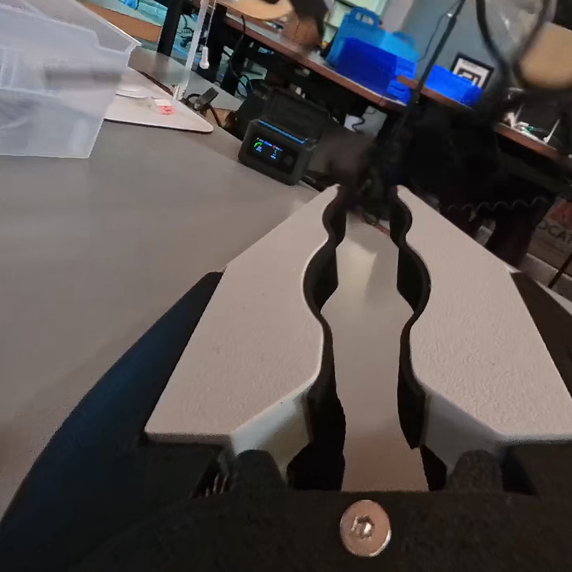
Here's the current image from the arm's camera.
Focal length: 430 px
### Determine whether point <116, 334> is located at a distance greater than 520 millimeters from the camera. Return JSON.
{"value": false}

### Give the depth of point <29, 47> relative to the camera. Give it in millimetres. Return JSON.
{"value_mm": 286}

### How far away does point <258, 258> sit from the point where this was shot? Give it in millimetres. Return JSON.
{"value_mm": 103}

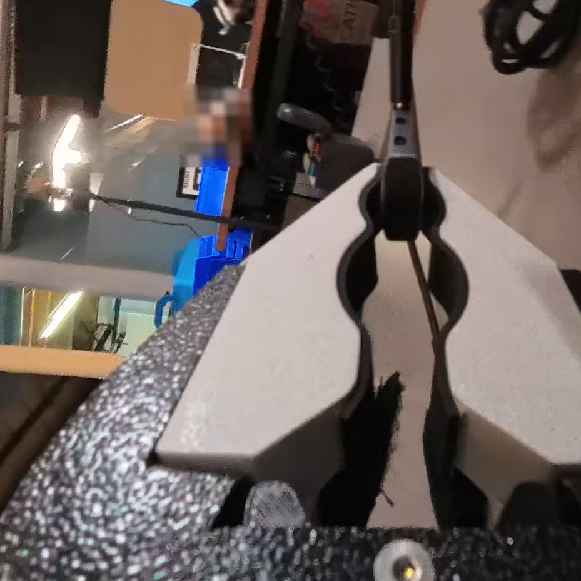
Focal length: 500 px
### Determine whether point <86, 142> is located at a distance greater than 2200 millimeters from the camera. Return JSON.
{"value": false}

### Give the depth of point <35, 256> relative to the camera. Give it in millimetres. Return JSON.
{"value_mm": 4202}

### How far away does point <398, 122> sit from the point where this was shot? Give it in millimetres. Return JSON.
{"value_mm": 126}

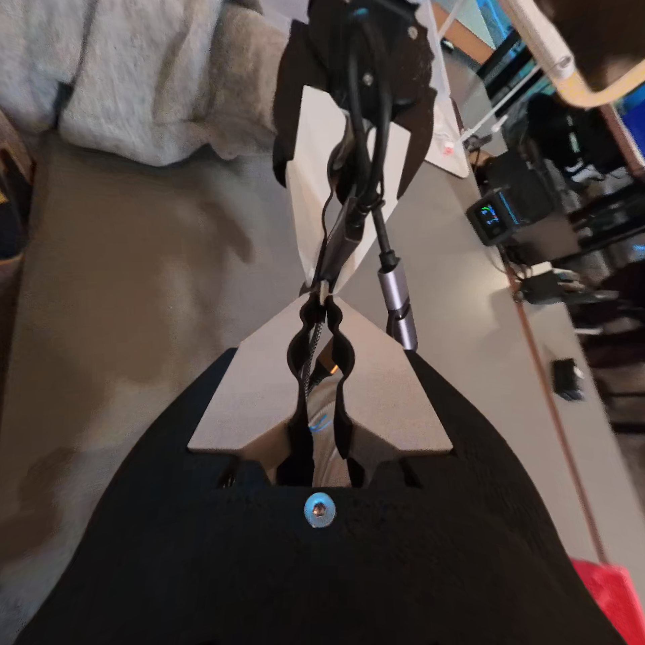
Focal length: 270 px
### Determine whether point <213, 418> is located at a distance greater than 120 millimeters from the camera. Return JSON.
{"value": false}

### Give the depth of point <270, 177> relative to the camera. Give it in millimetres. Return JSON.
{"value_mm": 288}

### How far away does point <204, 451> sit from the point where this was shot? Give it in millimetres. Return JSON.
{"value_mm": 64}

